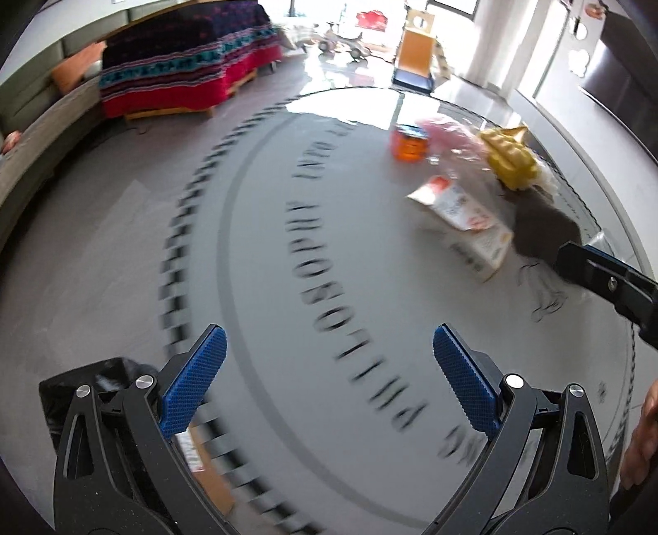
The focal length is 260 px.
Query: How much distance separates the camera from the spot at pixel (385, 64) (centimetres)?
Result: ~205.0 centimetres
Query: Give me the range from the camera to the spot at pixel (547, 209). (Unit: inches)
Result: ~7.8 inches
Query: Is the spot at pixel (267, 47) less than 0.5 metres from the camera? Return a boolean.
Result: false
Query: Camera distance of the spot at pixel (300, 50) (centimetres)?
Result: ~185.1 centimetres
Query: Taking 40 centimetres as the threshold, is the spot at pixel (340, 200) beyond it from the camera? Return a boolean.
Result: false
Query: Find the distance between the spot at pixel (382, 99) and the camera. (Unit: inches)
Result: ~14.9 inches
